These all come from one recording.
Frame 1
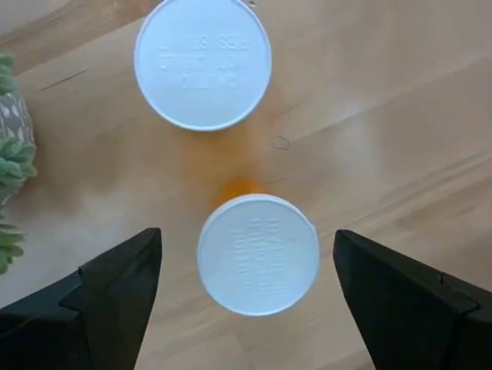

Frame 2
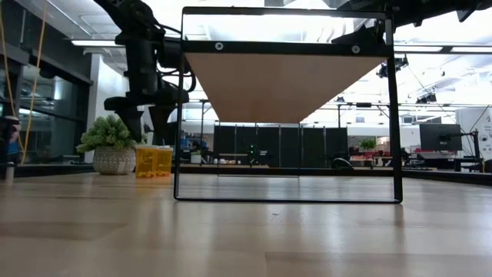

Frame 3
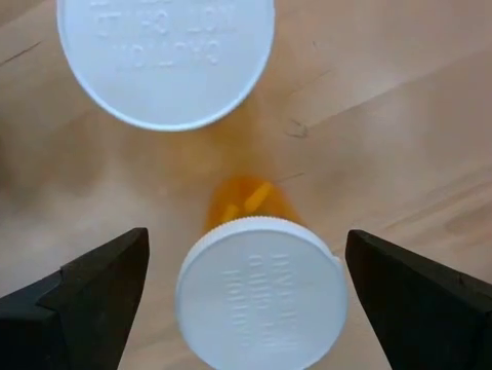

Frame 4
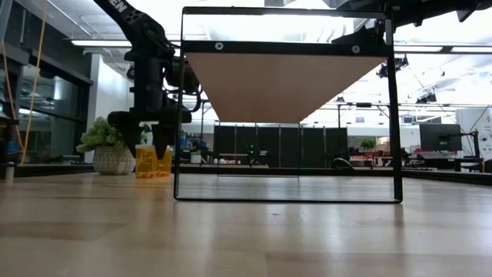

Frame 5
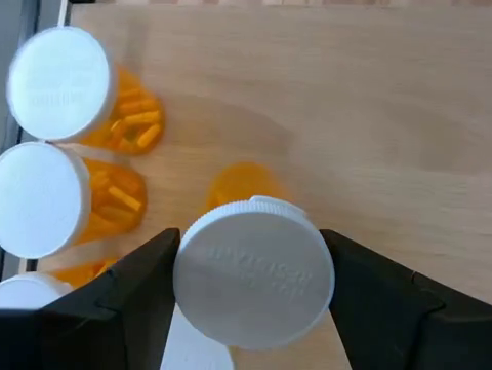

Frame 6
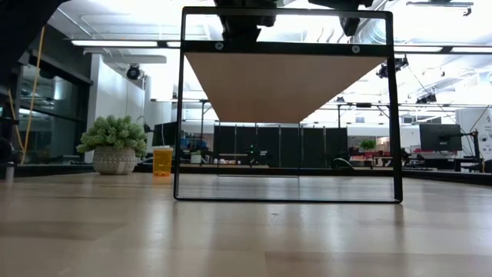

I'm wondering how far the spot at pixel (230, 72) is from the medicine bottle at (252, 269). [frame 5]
4.5 inches.

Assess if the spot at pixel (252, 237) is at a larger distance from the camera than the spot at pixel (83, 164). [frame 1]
No.

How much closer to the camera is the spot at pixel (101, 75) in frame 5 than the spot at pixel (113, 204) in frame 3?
1.0 inches.

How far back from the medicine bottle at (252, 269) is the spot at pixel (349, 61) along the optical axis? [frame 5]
2.9 inches.

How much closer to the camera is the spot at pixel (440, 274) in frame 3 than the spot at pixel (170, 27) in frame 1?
1.0 inches.

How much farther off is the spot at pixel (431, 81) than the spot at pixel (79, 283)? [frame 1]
4.5 inches.

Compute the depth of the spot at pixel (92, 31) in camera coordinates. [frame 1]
6.2 inches.

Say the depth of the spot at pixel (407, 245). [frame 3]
6.0 inches.

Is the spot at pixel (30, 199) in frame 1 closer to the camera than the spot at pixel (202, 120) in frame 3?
No.

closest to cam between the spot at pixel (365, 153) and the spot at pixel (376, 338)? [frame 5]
The spot at pixel (376, 338).

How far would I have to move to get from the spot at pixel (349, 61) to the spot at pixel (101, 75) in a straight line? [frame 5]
4.4 inches.

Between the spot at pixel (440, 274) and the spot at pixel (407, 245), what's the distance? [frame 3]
3.2 inches.

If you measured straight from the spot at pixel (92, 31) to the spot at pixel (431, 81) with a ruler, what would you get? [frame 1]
6.8 inches.

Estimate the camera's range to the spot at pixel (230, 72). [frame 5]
6.7 inches.

